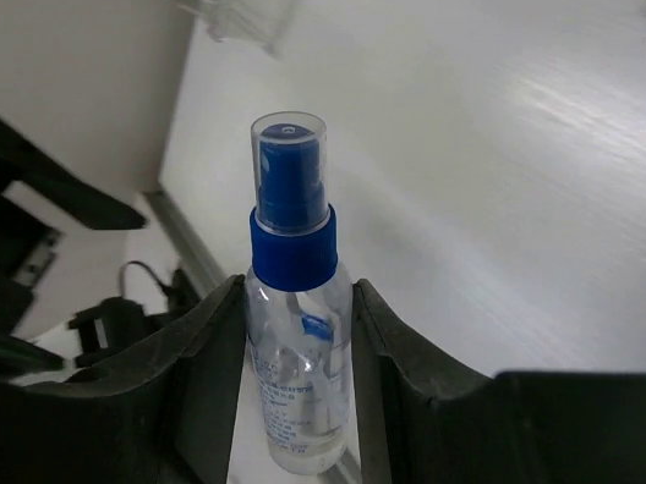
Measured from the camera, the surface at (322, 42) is 44.3 cm away.
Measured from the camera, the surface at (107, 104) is 68.8 cm away.
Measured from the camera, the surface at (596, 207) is 26.7 cm away.
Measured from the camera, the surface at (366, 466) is 10.1 cm away.
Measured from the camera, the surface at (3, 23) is 56.9 cm away.
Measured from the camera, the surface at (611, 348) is 26.4 cm away.
